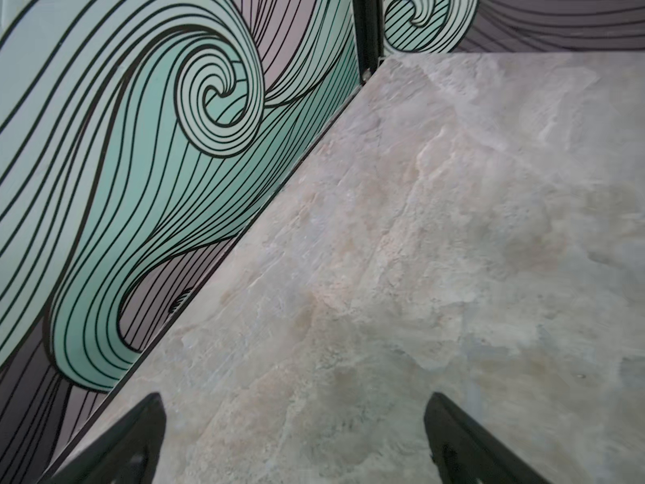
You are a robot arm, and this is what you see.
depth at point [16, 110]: 150 mm.
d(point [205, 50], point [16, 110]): 147 mm.
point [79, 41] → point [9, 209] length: 114 mm.
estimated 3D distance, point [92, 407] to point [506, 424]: 339 mm.
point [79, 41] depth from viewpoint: 166 mm.
